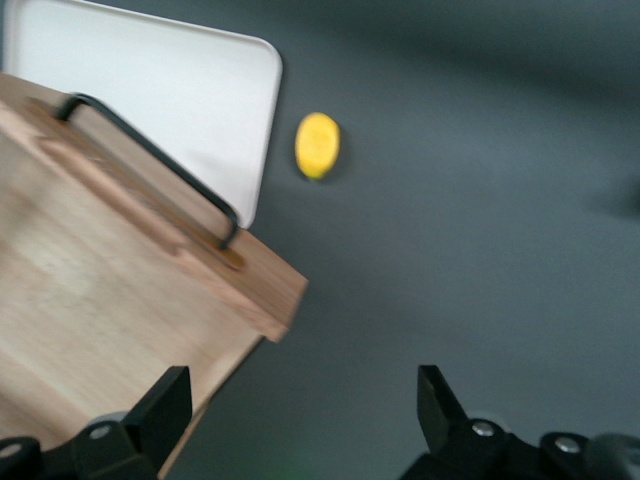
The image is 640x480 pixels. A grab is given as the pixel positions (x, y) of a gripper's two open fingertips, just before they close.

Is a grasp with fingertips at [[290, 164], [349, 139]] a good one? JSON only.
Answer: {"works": true}

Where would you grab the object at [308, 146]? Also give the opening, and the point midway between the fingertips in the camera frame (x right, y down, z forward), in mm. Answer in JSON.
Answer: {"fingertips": [[292, 147], [344, 146]], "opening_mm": 72, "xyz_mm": [-8, -128, 531]}

